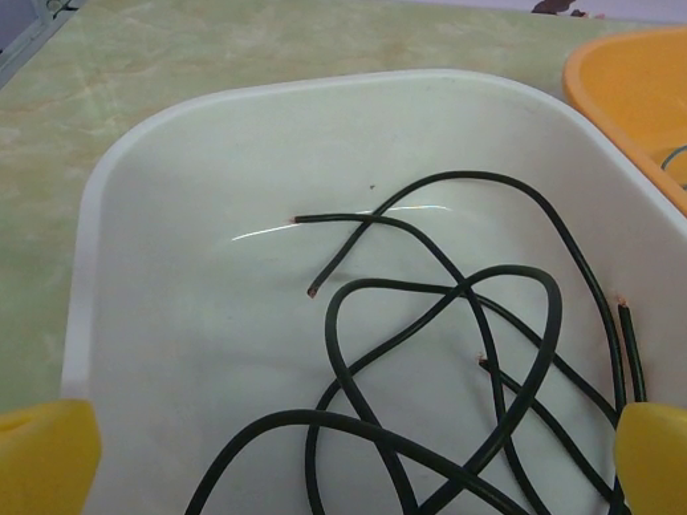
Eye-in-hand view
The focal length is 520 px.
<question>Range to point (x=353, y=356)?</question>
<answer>184 millimetres</answer>
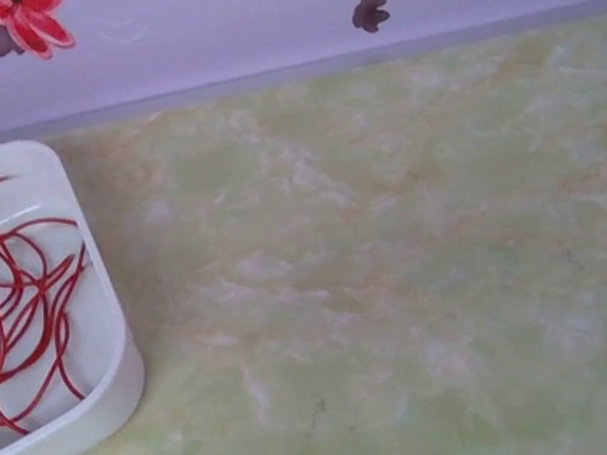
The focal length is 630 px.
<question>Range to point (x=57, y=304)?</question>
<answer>439 millimetres</answer>
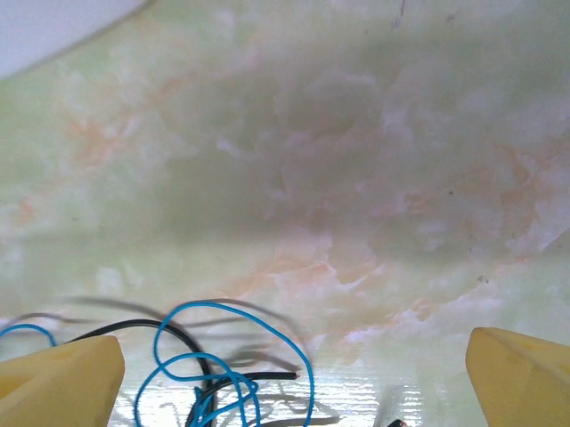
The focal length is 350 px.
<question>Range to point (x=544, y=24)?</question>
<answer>157 millimetres</answer>
